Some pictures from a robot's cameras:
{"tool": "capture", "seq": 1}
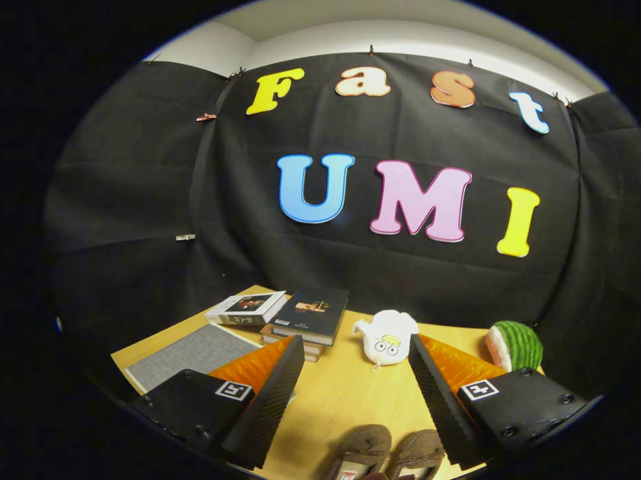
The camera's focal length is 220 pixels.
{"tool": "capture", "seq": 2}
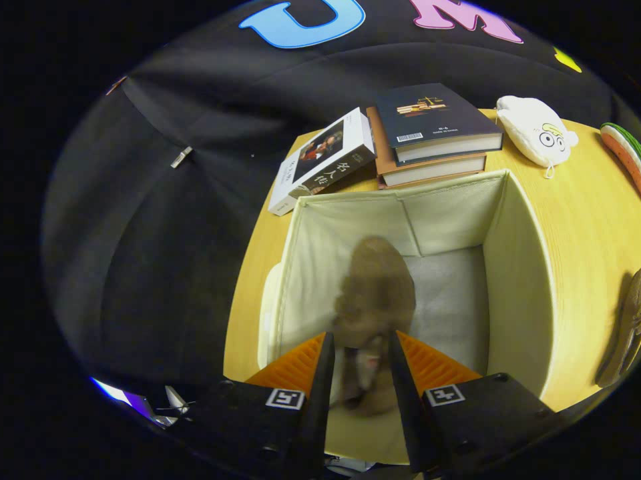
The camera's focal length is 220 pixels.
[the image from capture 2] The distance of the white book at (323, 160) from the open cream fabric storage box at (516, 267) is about 34.4 centimetres.
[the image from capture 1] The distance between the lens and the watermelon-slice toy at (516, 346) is 30.7 centimetres.
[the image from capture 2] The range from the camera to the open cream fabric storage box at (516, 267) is 12.1 centimetres.
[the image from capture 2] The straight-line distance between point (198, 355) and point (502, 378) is 87.3 centimetres.
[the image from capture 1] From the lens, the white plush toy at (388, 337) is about 48.2 centimetres away.
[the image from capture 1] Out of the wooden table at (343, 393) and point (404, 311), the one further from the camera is point (404, 311).
